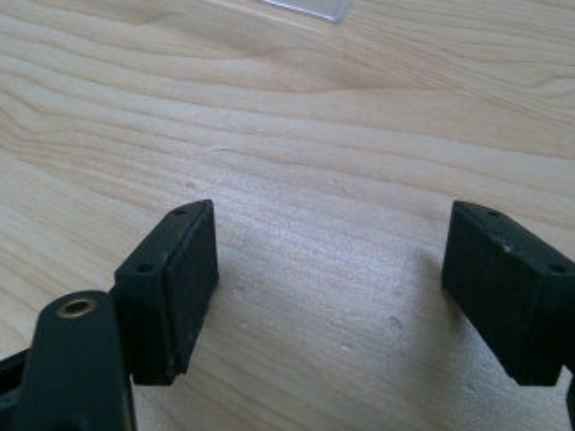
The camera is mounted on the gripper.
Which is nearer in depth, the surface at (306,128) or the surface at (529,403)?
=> The surface at (529,403).
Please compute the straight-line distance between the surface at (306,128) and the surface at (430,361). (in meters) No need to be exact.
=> 0.08 metres.
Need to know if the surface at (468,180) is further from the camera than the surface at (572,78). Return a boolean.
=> False
